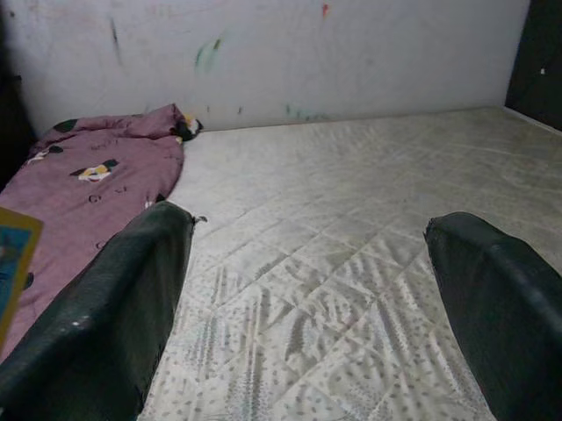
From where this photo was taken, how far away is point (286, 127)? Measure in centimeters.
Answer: Close to 136.0 cm.
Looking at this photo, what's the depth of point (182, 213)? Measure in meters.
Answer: 0.092 m.
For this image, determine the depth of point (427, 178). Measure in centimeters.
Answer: About 95.6 cm from the camera.
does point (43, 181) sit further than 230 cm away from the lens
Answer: No
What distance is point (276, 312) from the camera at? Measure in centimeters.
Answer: About 59.8 cm.
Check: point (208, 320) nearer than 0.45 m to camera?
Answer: No
